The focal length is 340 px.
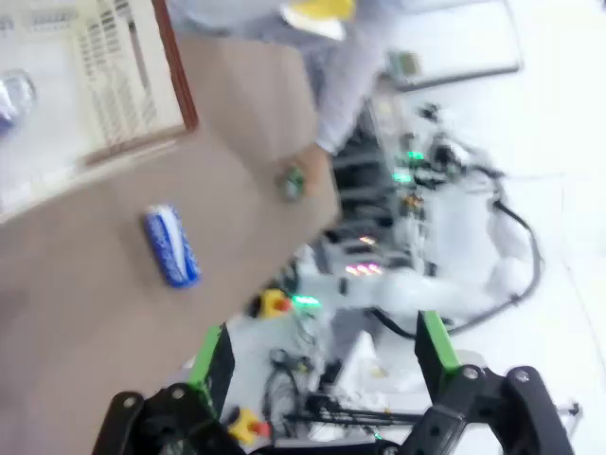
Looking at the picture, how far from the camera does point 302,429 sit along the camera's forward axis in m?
1.018

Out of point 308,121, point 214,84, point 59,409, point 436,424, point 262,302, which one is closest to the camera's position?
point 436,424

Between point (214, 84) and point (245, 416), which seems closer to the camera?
point (214, 84)

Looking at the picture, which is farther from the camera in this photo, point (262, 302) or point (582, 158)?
point (582, 158)

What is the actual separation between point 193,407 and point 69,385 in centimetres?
41.0

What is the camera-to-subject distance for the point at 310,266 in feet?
3.923

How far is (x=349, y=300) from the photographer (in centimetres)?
105.3

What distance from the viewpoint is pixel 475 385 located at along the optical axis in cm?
8.9

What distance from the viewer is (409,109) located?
3724 mm

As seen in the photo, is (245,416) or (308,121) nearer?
(245,416)

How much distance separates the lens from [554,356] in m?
2.313

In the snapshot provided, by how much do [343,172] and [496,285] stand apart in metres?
2.376

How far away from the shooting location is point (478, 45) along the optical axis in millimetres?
3059

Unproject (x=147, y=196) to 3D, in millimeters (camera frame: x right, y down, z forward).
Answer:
(-253, -59, 515)

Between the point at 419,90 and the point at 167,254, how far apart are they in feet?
12.618

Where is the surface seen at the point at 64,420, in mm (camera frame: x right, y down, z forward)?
(-318, 250, 327)

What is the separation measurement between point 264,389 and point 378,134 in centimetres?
196.1

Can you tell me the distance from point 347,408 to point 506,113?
11.775ft

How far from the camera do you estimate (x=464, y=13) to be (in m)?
2.954

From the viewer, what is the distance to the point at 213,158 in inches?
26.00

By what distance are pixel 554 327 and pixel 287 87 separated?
10.749ft

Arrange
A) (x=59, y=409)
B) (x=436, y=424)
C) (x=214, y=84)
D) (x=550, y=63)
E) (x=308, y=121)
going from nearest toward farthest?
(x=436, y=424), (x=59, y=409), (x=214, y=84), (x=308, y=121), (x=550, y=63)

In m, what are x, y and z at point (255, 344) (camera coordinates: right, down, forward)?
(-0.138, 0.317, 0.935)
